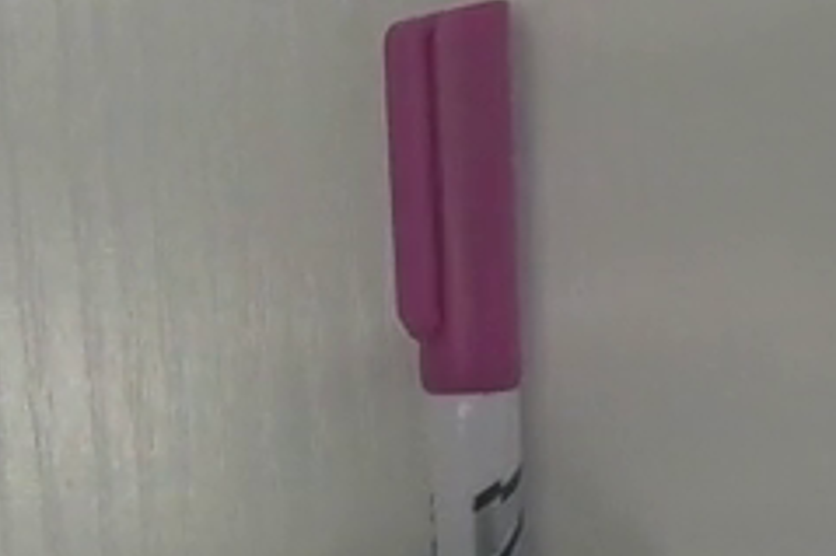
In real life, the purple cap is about 0.039 metres long.
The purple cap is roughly 0.013 metres across.
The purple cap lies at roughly 0.138 metres from the camera.
